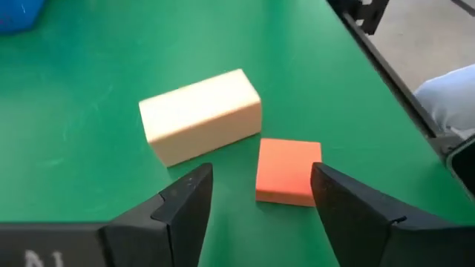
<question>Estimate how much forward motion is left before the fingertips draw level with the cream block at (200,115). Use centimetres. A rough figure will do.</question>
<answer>Approx. 2 centimetres.</answer>
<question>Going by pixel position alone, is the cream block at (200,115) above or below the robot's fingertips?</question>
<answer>In the 2D image, the cream block at (200,115) is above the robot's fingertips.</answer>
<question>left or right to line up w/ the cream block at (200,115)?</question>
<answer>The answer is left.</answer>
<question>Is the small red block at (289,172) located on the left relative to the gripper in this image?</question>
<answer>no</answer>
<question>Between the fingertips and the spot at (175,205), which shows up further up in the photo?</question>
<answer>The fingertips are further up in the photo.</answer>
